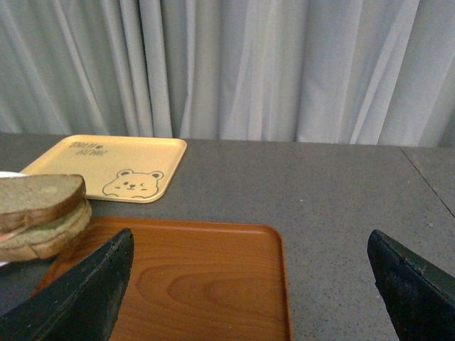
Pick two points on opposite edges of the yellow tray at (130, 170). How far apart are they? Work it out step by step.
Real size ~ 31.0 cm
Opposite edges: (29, 165), (174, 171)
Apparent size = sqrt((174 - 29)**2 + (171 - 165)**2) = 145 px
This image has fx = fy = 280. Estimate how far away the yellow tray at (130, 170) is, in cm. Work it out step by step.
Distance from the camera = focal length * real size / apparent size = 280 * 31.0 / 145 = 59.9 cm
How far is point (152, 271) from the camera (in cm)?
37.2
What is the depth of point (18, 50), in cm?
61.0
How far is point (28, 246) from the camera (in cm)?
30.9
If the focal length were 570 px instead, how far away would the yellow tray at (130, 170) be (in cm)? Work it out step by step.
Distance from the camera = focal length * real size / apparent size = 570 * 31.0 / 145 = 121.9 cm
